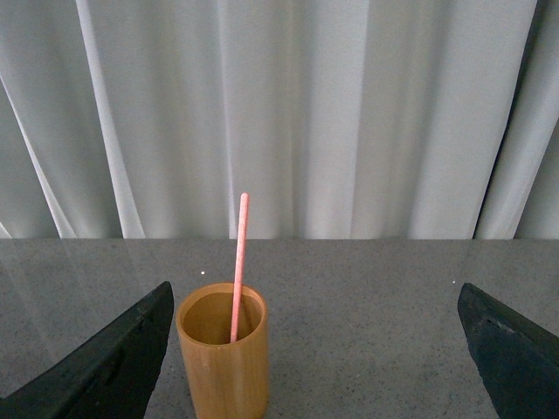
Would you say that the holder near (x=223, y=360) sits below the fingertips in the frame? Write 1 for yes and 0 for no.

1

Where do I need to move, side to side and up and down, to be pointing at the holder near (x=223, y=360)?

Left by 5.4 cm and down by 17.3 cm

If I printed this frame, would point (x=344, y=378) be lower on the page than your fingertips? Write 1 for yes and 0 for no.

1

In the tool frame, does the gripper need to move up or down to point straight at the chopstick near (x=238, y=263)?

Down

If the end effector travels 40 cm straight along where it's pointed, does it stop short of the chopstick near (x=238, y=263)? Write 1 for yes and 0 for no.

0

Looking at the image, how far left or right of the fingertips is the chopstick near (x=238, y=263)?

Left by 4.7 cm

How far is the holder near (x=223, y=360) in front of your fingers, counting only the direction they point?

10.8 cm

